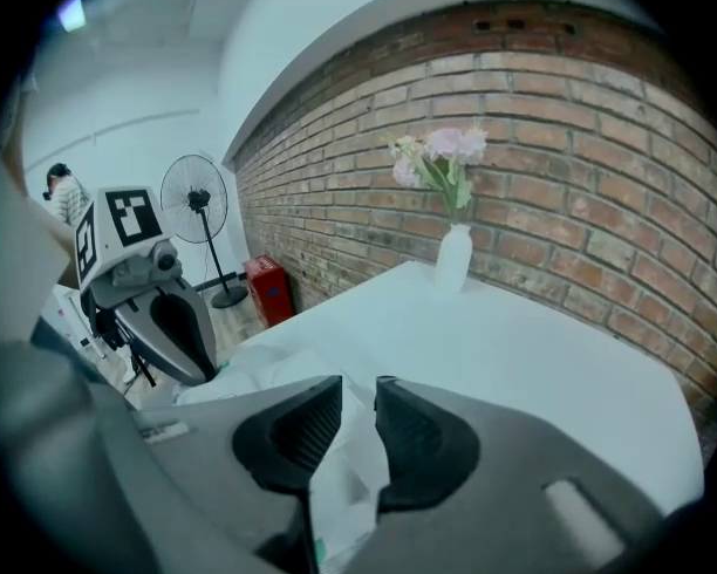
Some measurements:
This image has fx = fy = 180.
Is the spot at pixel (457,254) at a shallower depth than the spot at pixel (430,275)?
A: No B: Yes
B
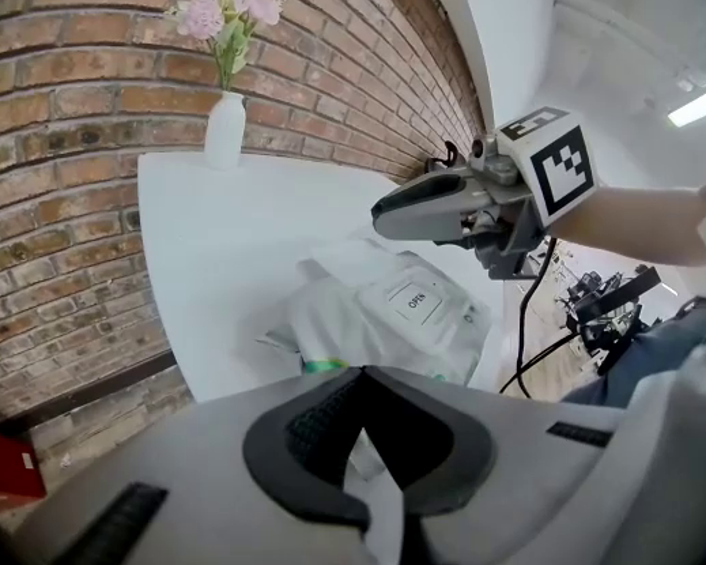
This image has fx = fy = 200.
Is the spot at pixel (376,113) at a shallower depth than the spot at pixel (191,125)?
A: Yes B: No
B
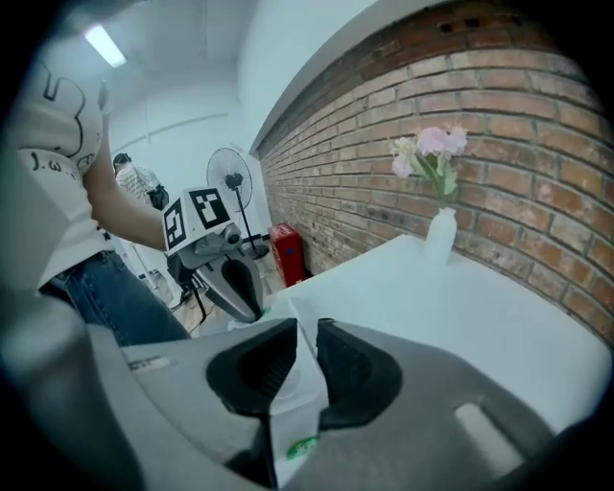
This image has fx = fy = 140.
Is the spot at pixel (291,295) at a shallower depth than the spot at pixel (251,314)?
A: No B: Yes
A
